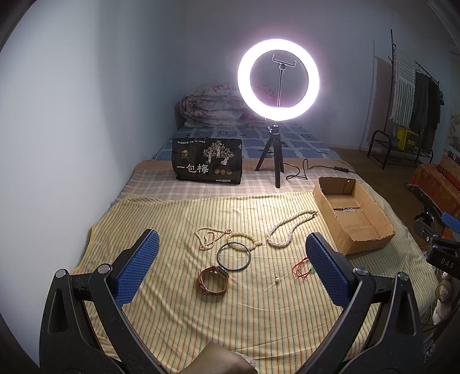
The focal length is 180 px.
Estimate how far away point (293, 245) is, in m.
0.369
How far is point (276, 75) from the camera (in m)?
1.486
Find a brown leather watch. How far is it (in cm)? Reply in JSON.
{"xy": [216, 270], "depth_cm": 30.7}
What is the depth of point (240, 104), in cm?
119.9
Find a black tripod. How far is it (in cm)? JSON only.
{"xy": [275, 138], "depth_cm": 55.5}
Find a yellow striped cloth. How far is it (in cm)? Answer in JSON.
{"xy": [275, 324], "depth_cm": 22.1}
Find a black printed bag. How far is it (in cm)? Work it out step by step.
Position in the image: (198, 158)
Edge pixels: (206, 181), (207, 137)
Apparent size = √((207 - 206)² + (181 - 137)²) = 44 px
True size ≈ 14.4 cm
Depth = focal length × true size / apparent size = 180 × 14.4 / 44 = 58.9 cm
